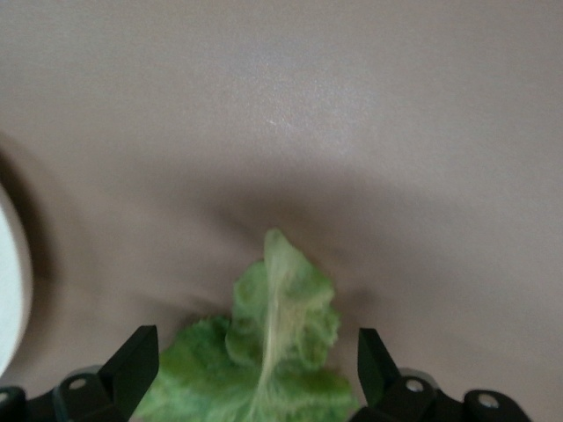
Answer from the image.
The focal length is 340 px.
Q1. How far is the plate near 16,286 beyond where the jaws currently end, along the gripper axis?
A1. 1.8 centimeters more.

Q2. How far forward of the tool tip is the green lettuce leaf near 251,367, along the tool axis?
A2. Close to 1.8 centimeters.

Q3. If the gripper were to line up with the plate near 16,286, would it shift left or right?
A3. Confirmed: left.

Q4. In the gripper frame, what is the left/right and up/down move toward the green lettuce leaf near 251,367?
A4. Move 0.7 centimeters left and 2.7 centimeters down.

